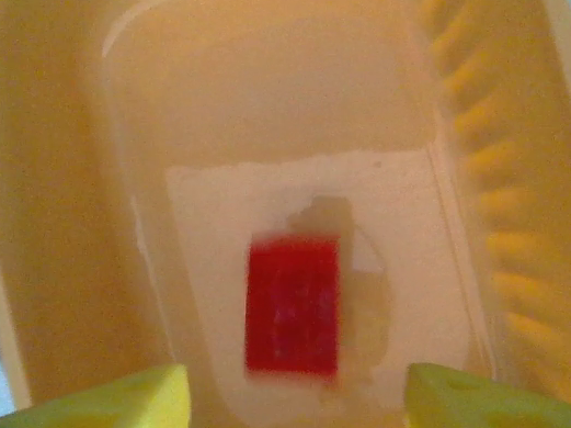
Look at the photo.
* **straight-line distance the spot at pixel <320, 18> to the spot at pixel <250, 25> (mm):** 29
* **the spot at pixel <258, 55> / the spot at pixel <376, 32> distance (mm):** 48
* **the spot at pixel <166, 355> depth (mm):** 179
